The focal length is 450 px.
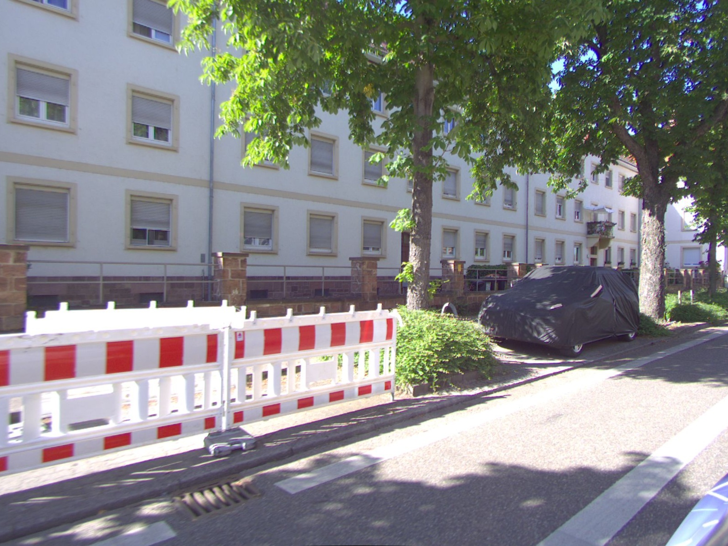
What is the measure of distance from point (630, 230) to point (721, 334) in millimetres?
30911

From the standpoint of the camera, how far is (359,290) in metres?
11.3

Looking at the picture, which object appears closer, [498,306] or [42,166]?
[498,306]

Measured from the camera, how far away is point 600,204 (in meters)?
32.1

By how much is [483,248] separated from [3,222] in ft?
69.3

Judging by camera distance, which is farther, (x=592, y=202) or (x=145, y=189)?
(x=592, y=202)

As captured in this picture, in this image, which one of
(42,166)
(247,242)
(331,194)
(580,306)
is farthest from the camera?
(331,194)

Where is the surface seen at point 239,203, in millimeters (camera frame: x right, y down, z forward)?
(-4275, -2293, 15419)

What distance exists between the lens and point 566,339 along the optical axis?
320 inches

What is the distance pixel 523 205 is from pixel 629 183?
366 inches

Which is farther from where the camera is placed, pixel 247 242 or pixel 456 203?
pixel 456 203

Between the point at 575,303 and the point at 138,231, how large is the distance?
39.5 feet

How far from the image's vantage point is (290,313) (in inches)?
386

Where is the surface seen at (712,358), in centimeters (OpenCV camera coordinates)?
(622, 147, 813)

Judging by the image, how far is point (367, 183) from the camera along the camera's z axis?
19.2 m

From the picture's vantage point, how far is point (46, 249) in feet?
39.1

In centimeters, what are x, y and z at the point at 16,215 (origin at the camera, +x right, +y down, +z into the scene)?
(-901, -143, 1161)

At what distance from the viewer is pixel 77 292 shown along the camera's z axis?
12379mm

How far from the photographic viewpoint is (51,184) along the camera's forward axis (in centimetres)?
1196

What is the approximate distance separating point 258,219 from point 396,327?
35.9 feet

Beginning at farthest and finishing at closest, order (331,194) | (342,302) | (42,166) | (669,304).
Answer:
(331,194) > (669,304) > (42,166) > (342,302)

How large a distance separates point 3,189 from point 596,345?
14.5m

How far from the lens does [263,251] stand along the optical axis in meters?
16.1
